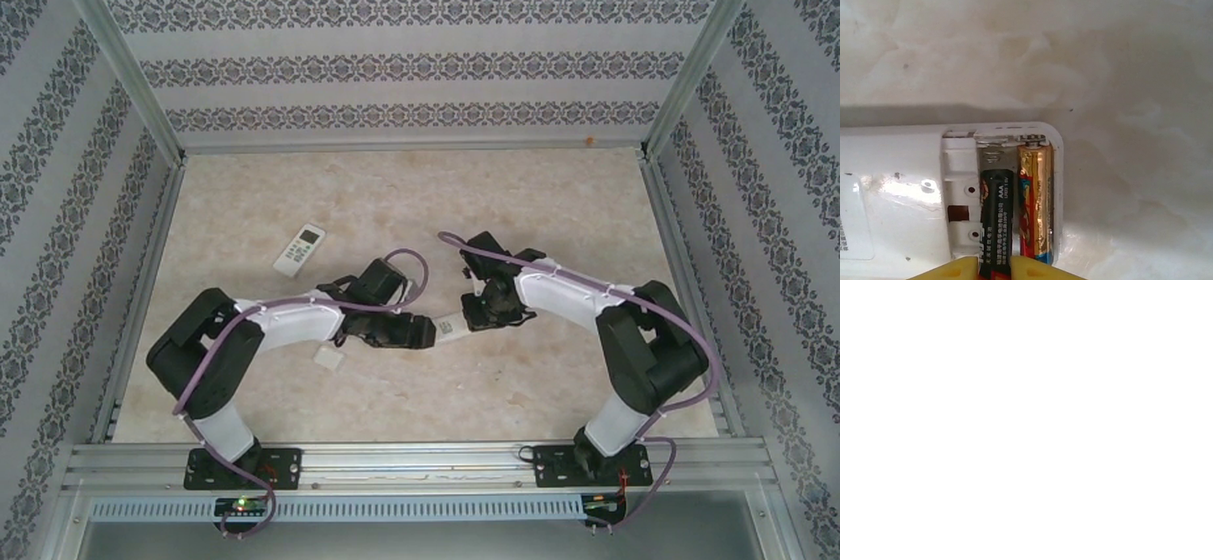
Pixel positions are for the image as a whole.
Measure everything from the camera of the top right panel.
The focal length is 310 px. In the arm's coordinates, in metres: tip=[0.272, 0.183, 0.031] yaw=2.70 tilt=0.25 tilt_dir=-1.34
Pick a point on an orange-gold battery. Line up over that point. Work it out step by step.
Orange-gold battery: pixel (1034, 207)
Spot straight below the gripper: (994, 272)
Offset right in the picture ≈ 0.011 m
Offset up in the picture ≈ 0.019 m
Picture right, in the arm's axes = (cos(yaw), sin(yaw)) = (cos(2.70), sin(2.70)) = (-0.904, 0.427)
Picture up, in the arm's axes = (-sin(yaw), cos(yaw)) = (-0.427, -0.904)
Move = offset right × picture right + offset up × picture up = 0.011 × (-0.904, 0.427) + 0.019 × (-0.427, -0.904) = (-0.018, -0.012) m
New position = tip + move = (0.272, 0.183) + (-0.018, -0.012) = (0.254, 0.171) m
Distance to move = √((-0.018)² + (-0.012)²) = 0.022 m
Lined up to begin with (within 0.02 m)? 0.022 ≥ 0.02, so no
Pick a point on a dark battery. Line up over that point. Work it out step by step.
Dark battery: pixel (994, 223)
Spot straight below the gripper: (994, 272)
Offset right in the picture ≈ 0.000 m
Offset up in the picture ≈ 0.014 m
Picture right, in the arm's axes = (cos(yaw), sin(yaw)) = (cos(2.70), sin(2.70)) = (-0.904, 0.427)
Picture up, in the arm's axes = (-sin(yaw), cos(yaw)) = (-0.427, -0.904)
Move = offset right × picture right + offset up × picture up = 0.000 × (-0.904, 0.427) + 0.014 × (-0.427, -0.904) = (-0.006, -0.013) m
New position = tip + move = (0.272, 0.183) + (-0.006, -0.013) = (0.266, 0.170) m
Distance to move = √((-0.006)² + (-0.013)²) = 0.014 m
Lined up to begin with (within 0.02 m)? 0.014 < 0.02, so yes
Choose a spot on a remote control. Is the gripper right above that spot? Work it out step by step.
Remote control: pixel (858, 199)
Spot straight below the gripper: (994, 272)
Offset right in the picture ≈ -0.044 m
Offset up in the picture ≈ 0.019 m
Picture right, in the arm's axes = (cos(yaw), sin(yaw)) = (cos(2.70), sin(2.70)) = (-0.904, 0.427)
Picture up, in the arm's axes = (-sin(yaw), cos(yaw)) = (-0.427, -0.904)
Move = offset right × picture right + offset up × picture up = -0.044 × (-0.904, 0.427) + 0.019 × (-0.427, -0.904) = (0.032, -0.036) m
New position = tip + move = (0.272, 0.183) + (0.032, -0.036) = (0.304, 0.147) m
Distance to move = √(0.032² + (-0.036)²) = 0.048 m
Lined up (within 0.02 m)? 0.048 ≥ 0.02, so no
